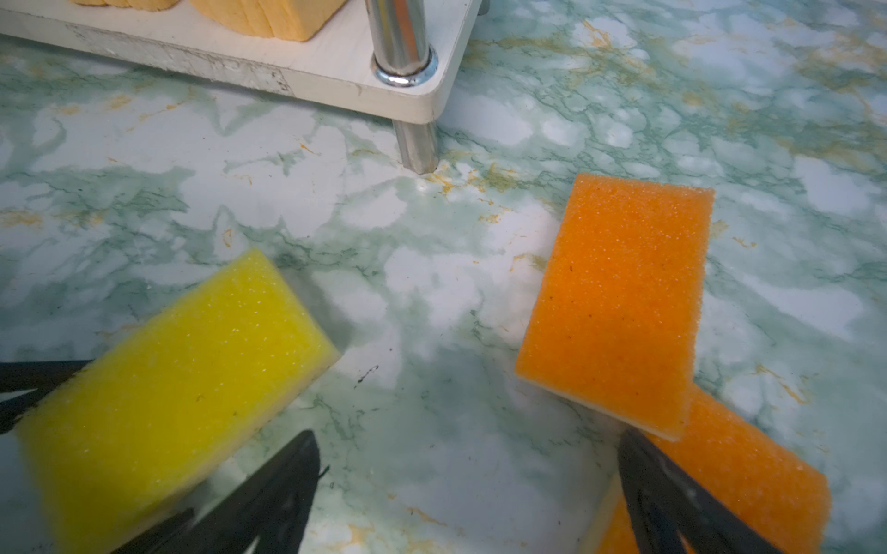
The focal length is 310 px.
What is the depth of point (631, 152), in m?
0.214
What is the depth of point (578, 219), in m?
0.168
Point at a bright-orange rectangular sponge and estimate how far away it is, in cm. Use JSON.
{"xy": [614, 322], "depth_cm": 14.1}
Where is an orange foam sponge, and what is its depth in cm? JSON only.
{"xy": [762, 481], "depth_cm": 12.7}
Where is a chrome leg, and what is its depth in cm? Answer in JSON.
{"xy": [404, 60], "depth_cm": 13.6}
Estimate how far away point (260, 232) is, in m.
0.188
